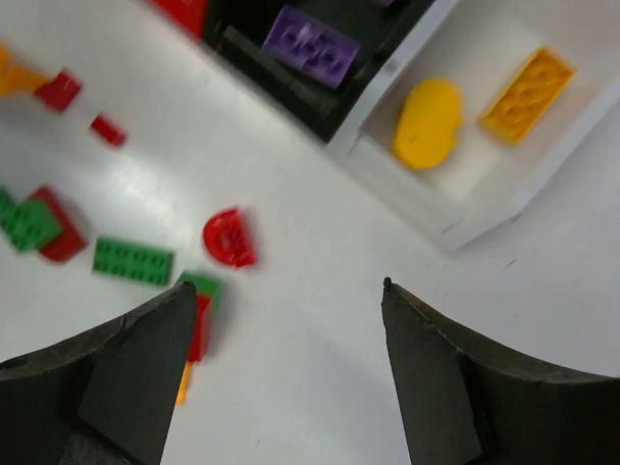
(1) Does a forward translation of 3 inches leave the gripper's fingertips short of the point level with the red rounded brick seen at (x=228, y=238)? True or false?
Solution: true
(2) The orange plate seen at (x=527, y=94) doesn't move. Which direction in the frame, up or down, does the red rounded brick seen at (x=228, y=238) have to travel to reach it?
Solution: up
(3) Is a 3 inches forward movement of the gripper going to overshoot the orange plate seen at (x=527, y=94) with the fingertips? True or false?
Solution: false
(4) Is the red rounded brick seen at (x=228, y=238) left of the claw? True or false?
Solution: true
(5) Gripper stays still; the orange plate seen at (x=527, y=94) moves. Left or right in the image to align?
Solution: left
